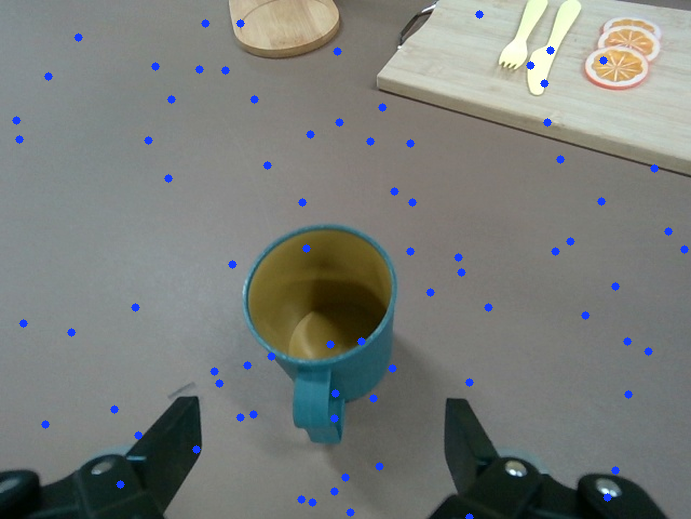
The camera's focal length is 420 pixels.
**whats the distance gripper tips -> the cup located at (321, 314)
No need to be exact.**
About 6 inches

